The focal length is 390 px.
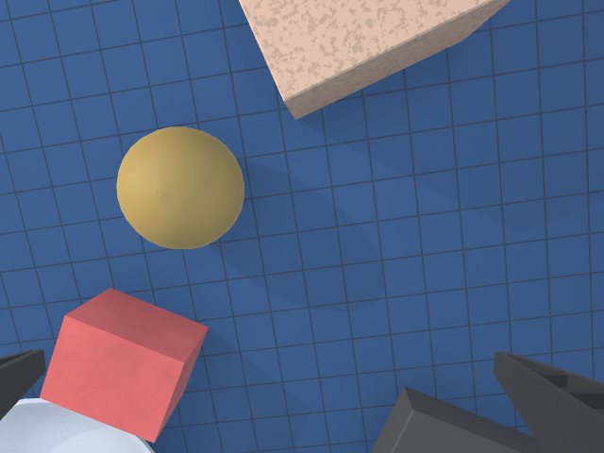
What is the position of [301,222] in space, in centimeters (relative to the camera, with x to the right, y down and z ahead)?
(0.0, -0.3, 24.9)

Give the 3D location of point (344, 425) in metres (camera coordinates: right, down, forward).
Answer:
(0.030, 0.138, 0.271)

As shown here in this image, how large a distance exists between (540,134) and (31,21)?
1.029ft

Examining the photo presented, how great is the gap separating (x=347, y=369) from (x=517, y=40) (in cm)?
22.8

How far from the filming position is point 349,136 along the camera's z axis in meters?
0.238

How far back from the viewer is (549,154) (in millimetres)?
234

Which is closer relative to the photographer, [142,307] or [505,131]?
[505,131]

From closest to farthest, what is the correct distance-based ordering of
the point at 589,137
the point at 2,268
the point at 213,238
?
the point at 213,238 → the point at 589,137 → the point at 2,268

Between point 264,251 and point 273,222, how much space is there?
20mm

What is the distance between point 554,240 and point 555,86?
0.092 meters

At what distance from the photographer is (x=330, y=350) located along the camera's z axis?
262 mm

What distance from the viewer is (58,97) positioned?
0.797 feet

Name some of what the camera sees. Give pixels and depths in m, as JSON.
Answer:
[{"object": "ball", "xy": [180, 188], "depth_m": 0.183}, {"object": "block", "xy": [123, 362], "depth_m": 0.219}]

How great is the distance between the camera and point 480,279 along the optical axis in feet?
0.817

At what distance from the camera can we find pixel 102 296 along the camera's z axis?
0.814 feet

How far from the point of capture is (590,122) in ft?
0.755

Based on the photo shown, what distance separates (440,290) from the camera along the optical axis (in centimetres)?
25.2

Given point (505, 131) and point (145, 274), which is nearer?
point (505, 131)
